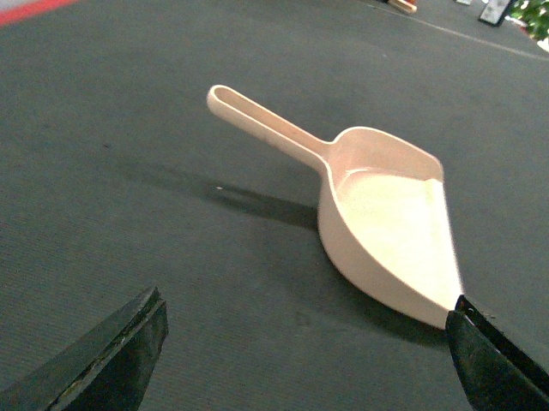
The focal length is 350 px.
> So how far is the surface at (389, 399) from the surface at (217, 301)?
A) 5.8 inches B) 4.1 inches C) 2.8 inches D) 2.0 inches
A
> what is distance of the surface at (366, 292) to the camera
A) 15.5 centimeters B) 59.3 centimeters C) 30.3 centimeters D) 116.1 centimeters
C
